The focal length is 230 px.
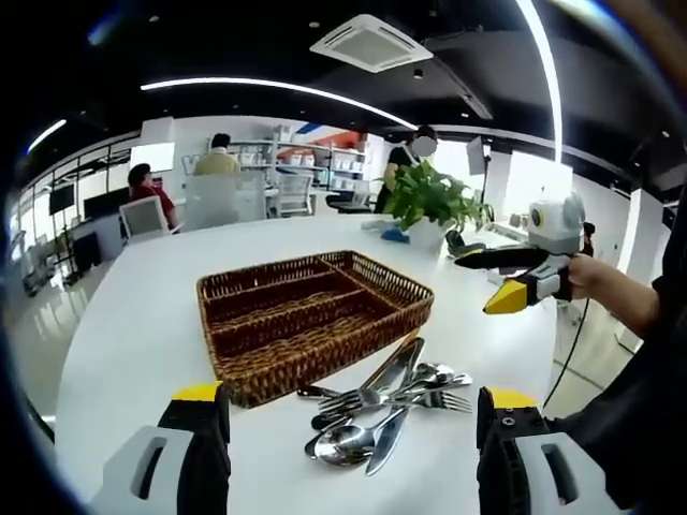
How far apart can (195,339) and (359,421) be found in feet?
0.847

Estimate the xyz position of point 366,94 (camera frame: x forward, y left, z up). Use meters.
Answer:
(3.101, -0.195, 3.272)

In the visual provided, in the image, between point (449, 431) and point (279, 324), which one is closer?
point (449, 431)

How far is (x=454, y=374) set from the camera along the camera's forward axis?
0.272 metres

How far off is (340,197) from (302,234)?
66.13 inches

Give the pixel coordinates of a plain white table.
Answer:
(140, 322)

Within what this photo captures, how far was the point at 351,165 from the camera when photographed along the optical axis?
15.480 ft

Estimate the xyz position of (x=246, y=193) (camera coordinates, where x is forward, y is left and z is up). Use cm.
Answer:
(102.6, 56.9, 43.4)

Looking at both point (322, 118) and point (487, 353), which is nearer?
point (487, 353)

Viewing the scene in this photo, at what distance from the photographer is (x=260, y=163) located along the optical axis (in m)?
3.857

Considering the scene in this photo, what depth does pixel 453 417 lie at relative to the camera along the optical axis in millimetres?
208

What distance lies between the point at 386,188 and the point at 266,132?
3753 mm

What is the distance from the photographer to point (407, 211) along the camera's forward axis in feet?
2.404

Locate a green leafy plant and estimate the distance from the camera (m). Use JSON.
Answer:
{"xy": [429, 193], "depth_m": 0.667}

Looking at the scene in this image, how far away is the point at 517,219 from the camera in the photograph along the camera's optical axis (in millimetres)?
2937

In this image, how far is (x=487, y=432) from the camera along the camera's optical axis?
6.0 centimetres

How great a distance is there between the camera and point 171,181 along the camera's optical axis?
9.673ft

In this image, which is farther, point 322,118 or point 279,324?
point 322,118

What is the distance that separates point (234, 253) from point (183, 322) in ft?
1.078

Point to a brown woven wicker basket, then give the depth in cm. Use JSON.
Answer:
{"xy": [311, 311], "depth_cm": 31.8}
